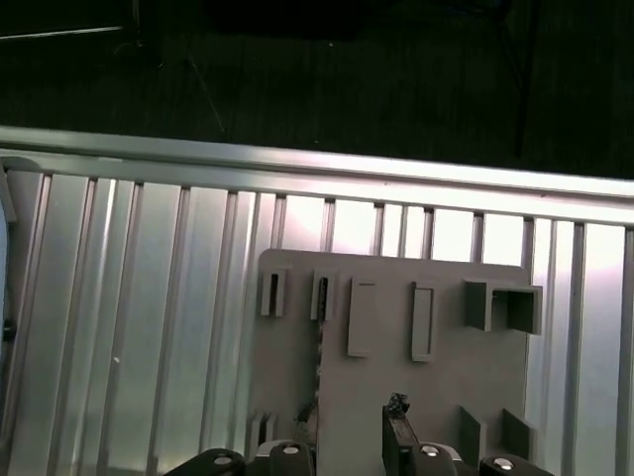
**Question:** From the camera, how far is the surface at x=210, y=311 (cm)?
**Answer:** 31 centimetres

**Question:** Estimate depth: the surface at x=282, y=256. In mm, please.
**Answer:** 306 millimetres

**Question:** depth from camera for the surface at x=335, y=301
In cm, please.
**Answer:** 30 centimetres

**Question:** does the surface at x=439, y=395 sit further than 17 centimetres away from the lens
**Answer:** Yes

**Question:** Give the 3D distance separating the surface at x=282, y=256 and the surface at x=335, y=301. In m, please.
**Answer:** 0.05 metres

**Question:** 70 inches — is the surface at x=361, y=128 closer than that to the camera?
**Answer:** Yes

